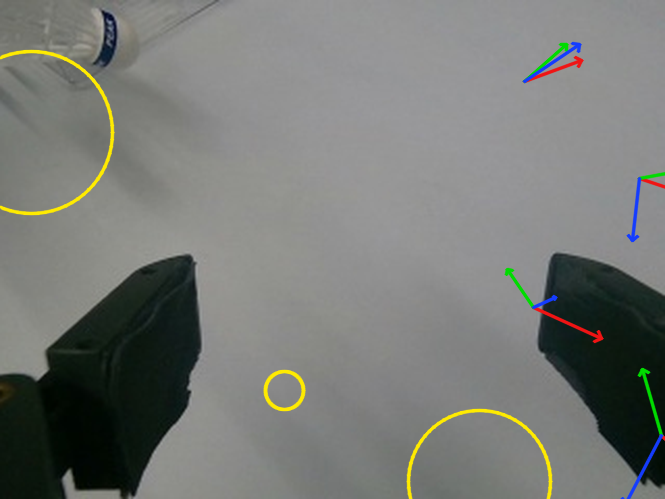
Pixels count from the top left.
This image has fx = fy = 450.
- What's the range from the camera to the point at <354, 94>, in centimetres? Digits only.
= 29.1
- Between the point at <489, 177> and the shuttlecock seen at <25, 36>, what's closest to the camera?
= shuttlecock seen at <25, 36>
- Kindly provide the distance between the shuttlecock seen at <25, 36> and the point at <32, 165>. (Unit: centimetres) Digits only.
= 11.7
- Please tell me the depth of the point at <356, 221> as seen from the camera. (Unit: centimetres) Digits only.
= 23.7
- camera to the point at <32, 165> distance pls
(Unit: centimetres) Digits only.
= 27.3
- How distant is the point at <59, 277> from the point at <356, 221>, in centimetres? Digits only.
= 15.4
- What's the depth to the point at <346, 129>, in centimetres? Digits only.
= 27.4
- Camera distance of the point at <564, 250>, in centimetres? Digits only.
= 22.2
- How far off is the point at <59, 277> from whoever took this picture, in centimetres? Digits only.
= 22.8
